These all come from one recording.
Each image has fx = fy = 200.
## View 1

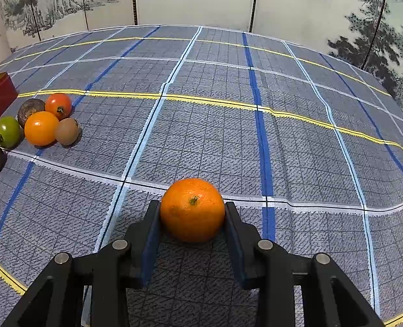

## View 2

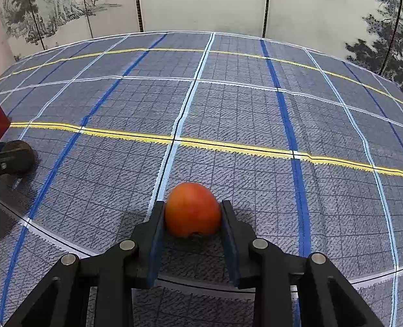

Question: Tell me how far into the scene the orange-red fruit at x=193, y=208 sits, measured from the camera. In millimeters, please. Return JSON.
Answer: {"estimate_mm": 100}

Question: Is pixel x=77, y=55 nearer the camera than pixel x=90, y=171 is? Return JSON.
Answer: {"estimate": false}

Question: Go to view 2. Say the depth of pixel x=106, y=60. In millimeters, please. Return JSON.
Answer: {"estimate_mm": 293}

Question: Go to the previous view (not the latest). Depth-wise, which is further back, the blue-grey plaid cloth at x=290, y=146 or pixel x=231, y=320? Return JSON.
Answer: {"estimate": "blue-grey plaid cloth at x=290, y=146"}

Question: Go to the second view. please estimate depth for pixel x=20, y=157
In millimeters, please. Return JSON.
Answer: {"estimate_mm": 122}

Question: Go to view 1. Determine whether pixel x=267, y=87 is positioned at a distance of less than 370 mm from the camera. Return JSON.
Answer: {"estimate": true}

